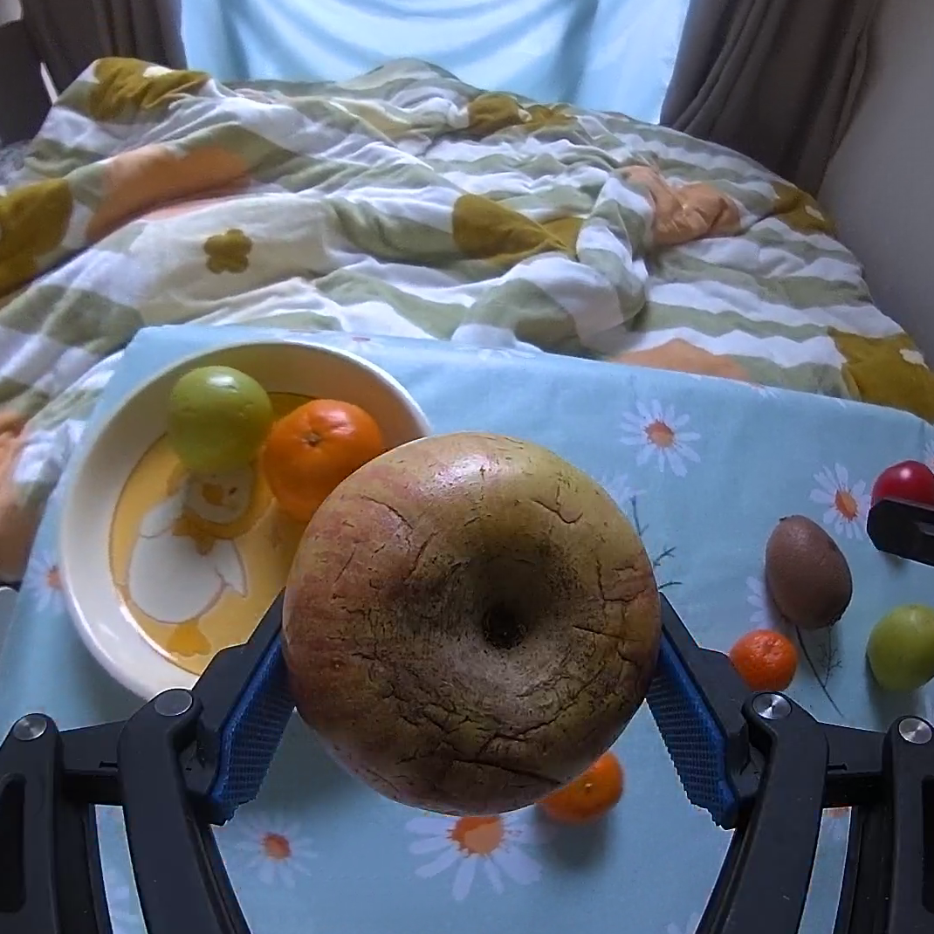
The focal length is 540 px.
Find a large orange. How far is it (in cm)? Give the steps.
Pixel: (315, 445)
Edges: (271, 489), (360, 407)
Size in the image = sqrt((360 - 271)**2 + (489 - 407)**2) = 121 px
Actual size ~ 5.6 cm
Depth = focal length * actual size / size in the image = 540 * 5.6 / 121 = 25.0 cm
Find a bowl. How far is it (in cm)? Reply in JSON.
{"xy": [136, 587], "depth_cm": 22.6}
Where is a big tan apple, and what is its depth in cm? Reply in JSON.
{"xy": [476, 622], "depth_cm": 7.9}
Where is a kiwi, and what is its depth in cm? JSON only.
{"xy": [806, 567], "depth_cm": 24.1}
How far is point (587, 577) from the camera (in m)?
0.083
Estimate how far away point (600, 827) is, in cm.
19.5
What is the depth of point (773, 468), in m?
0.313
